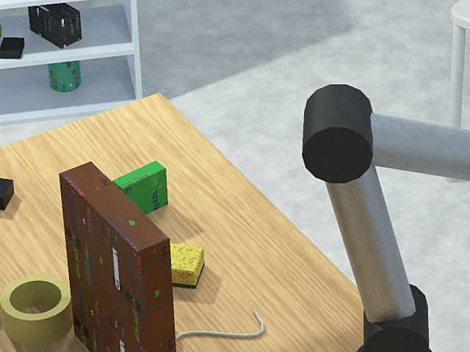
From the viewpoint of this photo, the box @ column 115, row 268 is 2.63 m away.
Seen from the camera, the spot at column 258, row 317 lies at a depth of 2.88 m.
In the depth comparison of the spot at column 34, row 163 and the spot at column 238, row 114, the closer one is the spot at column 34, row 163.
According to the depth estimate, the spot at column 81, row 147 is 3.25 m from the camera.
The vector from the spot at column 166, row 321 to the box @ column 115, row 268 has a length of 0.10 m.
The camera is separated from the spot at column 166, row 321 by 2.65 m.
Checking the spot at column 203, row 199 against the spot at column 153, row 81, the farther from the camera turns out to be the spot at column 153, row 81.
